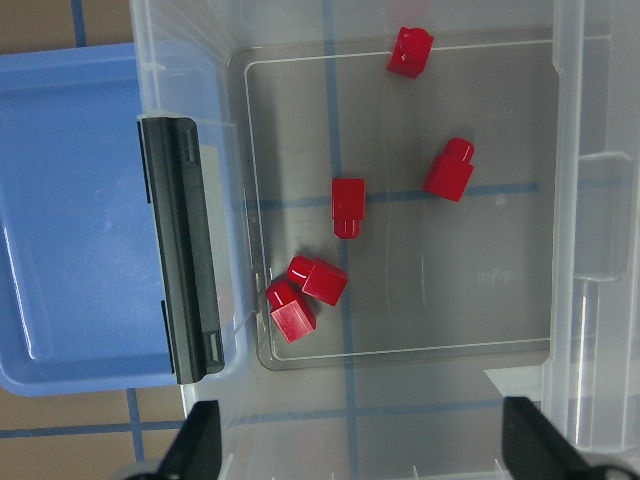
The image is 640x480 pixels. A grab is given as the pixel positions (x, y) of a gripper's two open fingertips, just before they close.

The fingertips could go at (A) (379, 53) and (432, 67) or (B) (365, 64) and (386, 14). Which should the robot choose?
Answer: A

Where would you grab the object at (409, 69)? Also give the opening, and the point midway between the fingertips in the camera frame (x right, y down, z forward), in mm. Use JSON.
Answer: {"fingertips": [[380, 44], [435, 63]], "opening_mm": 52, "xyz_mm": [77, -168, 416]}

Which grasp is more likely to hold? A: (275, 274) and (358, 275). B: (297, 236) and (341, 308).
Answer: B

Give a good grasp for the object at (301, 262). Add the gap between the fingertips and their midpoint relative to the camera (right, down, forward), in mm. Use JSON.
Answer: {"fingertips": [[295, 245], [341, 299]], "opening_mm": 73, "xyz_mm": [-4, 31, 466]}

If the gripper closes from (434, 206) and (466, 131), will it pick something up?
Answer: Yes

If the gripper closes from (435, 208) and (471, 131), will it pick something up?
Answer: Yes

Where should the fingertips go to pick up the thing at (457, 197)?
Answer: [[422, 157], [472, 179]]

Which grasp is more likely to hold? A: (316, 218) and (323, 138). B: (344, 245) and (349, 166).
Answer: B

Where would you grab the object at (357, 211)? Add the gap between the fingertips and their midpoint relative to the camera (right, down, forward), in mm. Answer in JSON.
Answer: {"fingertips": [[320, 207], [373, 206]], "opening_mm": 52, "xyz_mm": [24, -34, 455]}

